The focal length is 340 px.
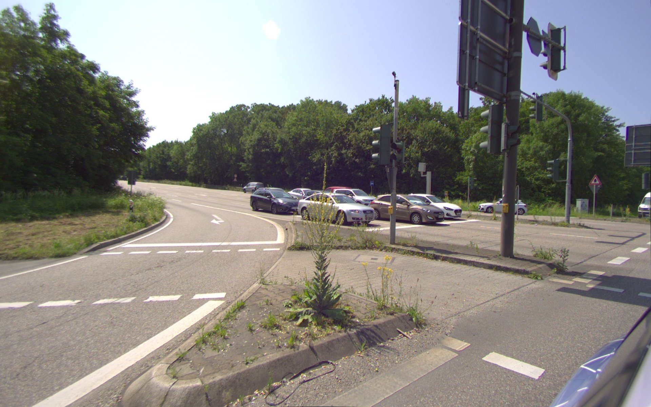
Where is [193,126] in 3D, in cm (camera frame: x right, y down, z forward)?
(-2814, -1541, 7407)

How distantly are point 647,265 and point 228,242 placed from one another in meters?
10.7

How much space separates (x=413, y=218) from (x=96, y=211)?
16010 mm

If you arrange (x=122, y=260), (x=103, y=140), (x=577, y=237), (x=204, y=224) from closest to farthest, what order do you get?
(x=122, y=260)
(x=577, y=237)
(x=204, y=224)
(x=103, y=140)

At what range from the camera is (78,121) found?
19.2 metres

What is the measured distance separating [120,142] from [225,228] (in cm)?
1737

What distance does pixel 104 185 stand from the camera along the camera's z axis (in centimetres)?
2382

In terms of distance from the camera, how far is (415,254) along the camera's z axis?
8544 millimetres

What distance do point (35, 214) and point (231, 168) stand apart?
6141cm

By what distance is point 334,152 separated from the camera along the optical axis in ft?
159

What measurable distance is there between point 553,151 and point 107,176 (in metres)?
46.8

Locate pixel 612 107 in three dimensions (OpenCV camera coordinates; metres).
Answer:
(39.85, -12.12, 46.05)

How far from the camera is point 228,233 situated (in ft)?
41.4

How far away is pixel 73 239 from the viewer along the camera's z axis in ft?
31.2

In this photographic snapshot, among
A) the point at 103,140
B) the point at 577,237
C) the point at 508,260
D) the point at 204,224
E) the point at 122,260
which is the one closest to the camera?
the point at 508,260

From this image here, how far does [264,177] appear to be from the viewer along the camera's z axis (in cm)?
6399

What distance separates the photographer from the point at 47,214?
14.9 metres

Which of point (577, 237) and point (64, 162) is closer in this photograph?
point (577, 237)

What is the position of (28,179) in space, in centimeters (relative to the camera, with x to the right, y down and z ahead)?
(-1500, -97, 1725)

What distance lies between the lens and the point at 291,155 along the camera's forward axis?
5375cm

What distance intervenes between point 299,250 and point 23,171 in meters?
18.0

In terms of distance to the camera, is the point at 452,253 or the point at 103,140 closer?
the point at 452,253
